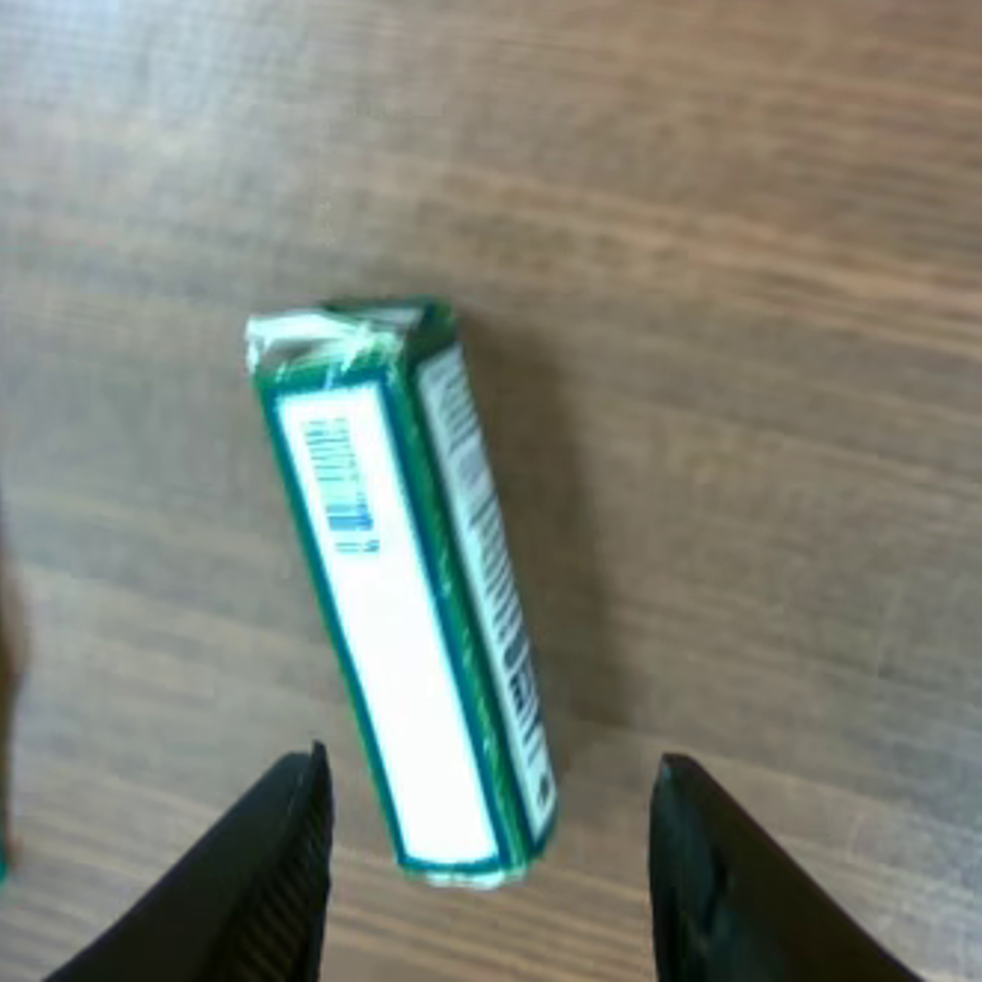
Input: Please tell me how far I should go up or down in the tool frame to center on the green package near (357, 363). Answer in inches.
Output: Move the gripper 1.0 inches up.
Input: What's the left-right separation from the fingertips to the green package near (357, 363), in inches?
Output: Best guess: 0.8 inches to the left.
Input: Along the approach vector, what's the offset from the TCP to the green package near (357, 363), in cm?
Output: About 5.9 centimeters along the axis.
